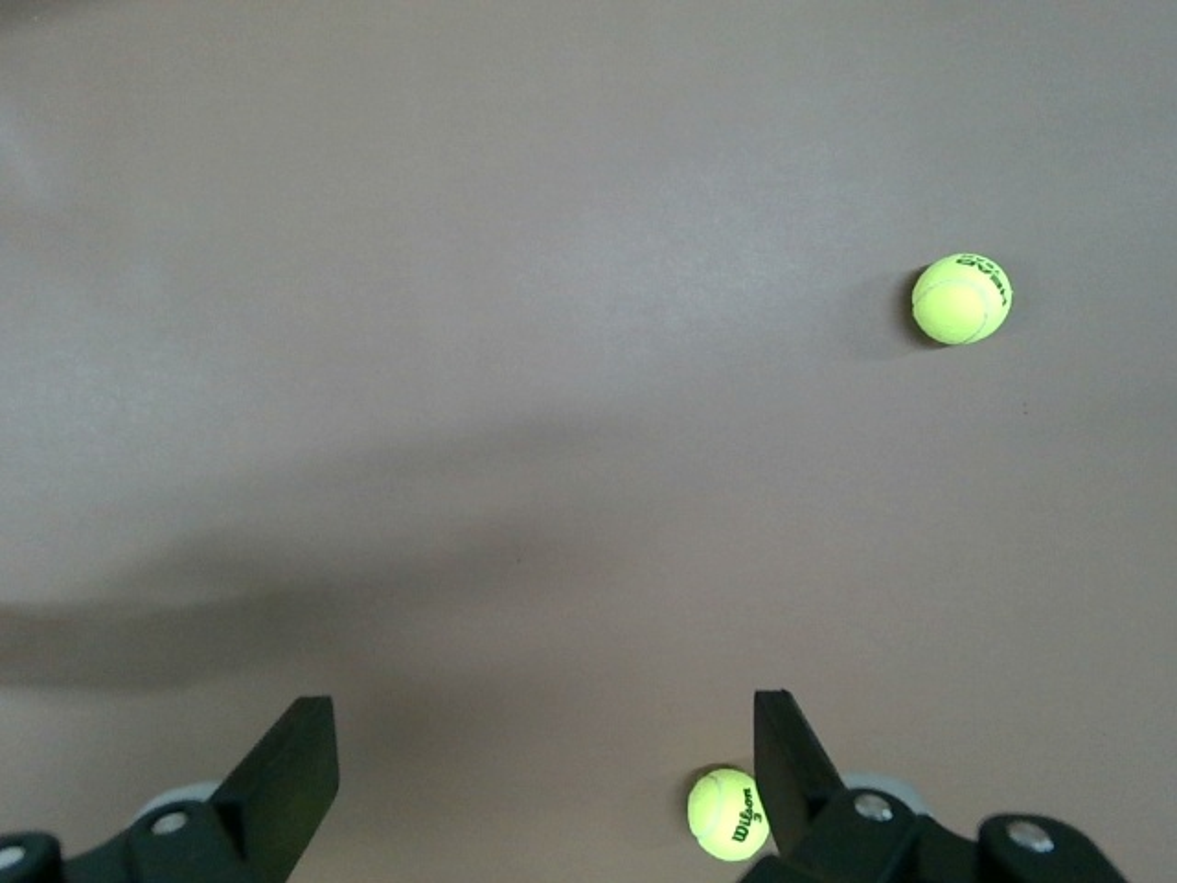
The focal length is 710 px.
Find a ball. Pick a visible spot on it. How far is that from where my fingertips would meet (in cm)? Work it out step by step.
Where the fingertips would meet: at (546, 703), depth ≈ 16.4 cm
Ball: at (962, 295), depth ≈ 51.1 cm
Forward = object depth - fingertip depth = 51.1 - 16.4 = 34.7 cm
Right of the fingertips ≈ 27.8 cm
Down from the fingertips ≈ -16.8 cm
Total distance = √(forward² + right² + down²) = √(34.7² + 27.8² + (-16.8)²) = 47.5 cm
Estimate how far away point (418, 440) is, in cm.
58.5
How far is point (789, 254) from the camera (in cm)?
56.1
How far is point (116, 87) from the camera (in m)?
0.545
